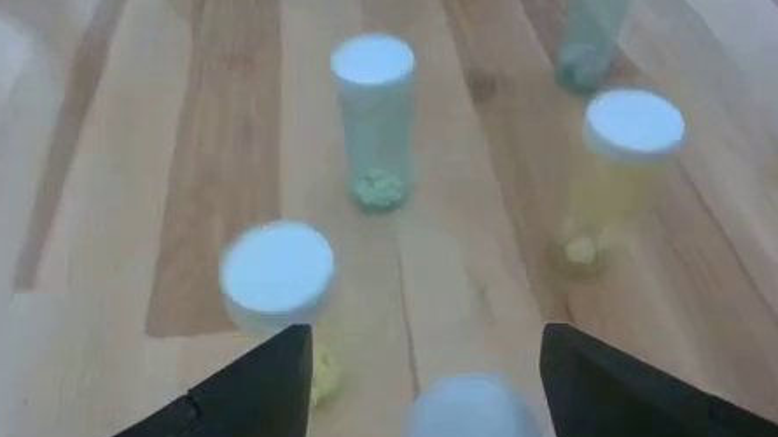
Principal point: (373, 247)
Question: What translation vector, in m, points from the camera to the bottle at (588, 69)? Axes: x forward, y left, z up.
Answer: (0.252, -0.096, 0.080)

